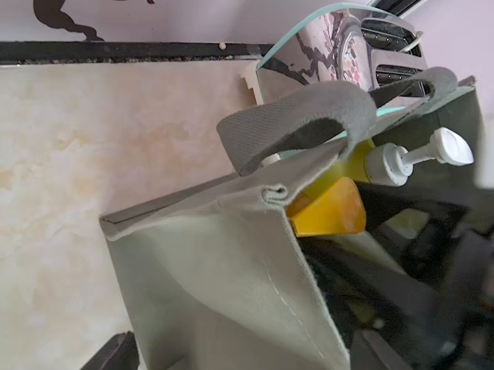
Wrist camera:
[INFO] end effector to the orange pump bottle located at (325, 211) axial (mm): 86
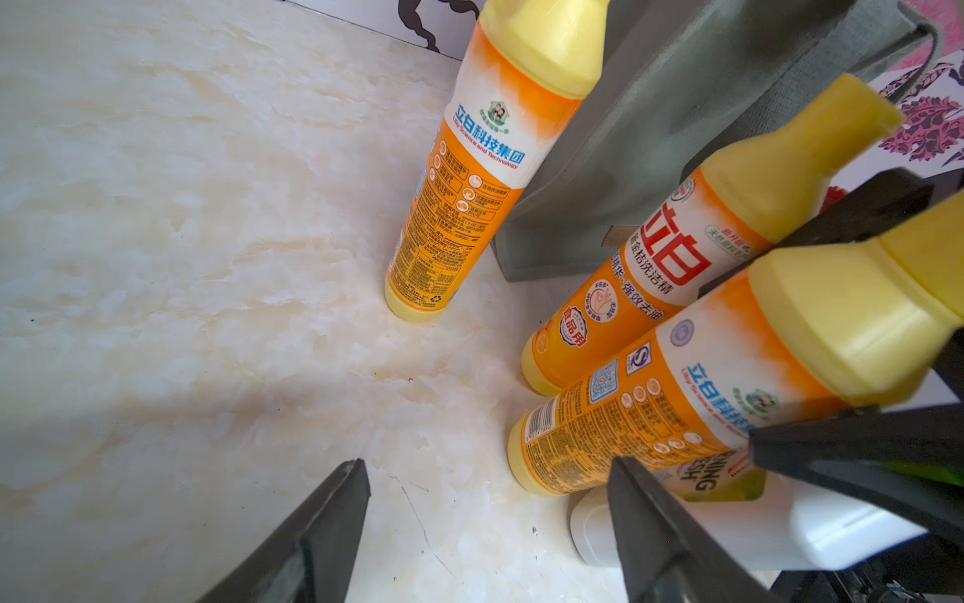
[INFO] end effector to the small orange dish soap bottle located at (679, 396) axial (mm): 37
